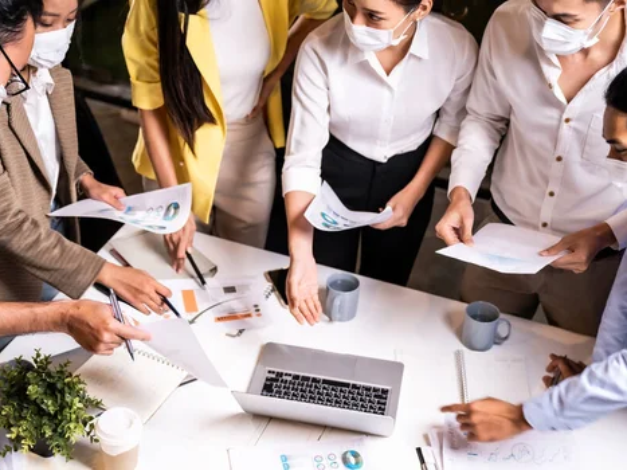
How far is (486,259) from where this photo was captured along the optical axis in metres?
2.03

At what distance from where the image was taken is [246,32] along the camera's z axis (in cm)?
240

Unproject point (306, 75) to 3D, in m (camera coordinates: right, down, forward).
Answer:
(-0.02, -0.43, 2.32)

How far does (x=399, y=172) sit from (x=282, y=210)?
0.48 m

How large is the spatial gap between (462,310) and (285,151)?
0.74 meters

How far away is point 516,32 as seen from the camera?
217cm

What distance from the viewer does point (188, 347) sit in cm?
177

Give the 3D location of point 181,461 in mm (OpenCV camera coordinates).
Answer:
(-283, 486, 1858)

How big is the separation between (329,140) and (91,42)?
2164 millimetres

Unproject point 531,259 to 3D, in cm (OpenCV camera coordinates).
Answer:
(51, 6, 204)

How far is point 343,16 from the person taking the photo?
2297mm

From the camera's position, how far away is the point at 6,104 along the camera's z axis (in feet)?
6.51

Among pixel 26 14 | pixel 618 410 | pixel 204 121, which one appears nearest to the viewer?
pixel 26 14

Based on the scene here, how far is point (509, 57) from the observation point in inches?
85.6

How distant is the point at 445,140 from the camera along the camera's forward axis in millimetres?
2442

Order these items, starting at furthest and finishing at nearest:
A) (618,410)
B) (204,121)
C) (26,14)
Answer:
(204,121), (618,410), (26,14)

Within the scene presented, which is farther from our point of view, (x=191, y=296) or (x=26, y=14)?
(x=191, y=296)

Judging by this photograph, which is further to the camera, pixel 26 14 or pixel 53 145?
pixel 53 145

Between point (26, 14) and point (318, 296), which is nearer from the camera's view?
point (26, 14)

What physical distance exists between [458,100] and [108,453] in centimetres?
131

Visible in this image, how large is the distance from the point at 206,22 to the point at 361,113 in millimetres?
486

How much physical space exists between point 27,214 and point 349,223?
0.79 meters

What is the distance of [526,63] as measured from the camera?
2148 millimetres
